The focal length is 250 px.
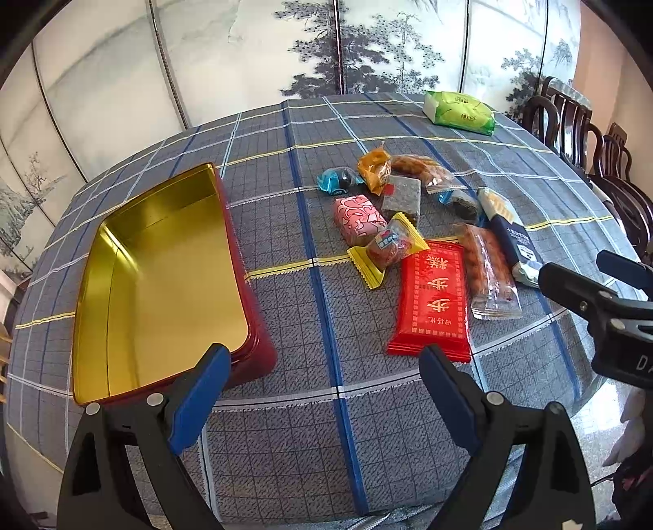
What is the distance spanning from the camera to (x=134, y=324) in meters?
0.195

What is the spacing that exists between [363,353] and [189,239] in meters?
0.219

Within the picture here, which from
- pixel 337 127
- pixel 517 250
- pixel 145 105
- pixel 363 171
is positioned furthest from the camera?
pixel 145 105

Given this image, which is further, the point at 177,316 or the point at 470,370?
the point at 177,316

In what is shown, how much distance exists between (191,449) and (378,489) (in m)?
0.134

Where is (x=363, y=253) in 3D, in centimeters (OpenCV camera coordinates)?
(3.2, -2.0, 20.8)

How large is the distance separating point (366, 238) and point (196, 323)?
0.163 meters

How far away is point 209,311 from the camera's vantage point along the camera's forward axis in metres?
0.199

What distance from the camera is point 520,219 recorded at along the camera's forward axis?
0.774 ft

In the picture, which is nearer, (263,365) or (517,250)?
(263,365)

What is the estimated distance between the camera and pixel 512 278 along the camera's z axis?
0.577 feet

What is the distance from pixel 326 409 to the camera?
0.494ft

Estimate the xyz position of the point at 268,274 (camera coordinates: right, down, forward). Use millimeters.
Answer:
(-49, -2, 215)

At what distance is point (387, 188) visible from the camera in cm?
23.0

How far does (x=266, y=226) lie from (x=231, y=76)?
0.620 metres

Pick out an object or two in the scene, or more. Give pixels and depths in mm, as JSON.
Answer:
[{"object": "open red toffee tin", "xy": [170, 285], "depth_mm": 218}, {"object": "red packet", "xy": [433, 301], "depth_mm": 174}, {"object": "blue soda cracker pack", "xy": [509, 232], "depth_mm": 190}, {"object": "pink candy", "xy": [359, 216], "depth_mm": 209}]

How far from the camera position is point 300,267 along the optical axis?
21.6cm

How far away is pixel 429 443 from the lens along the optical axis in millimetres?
129
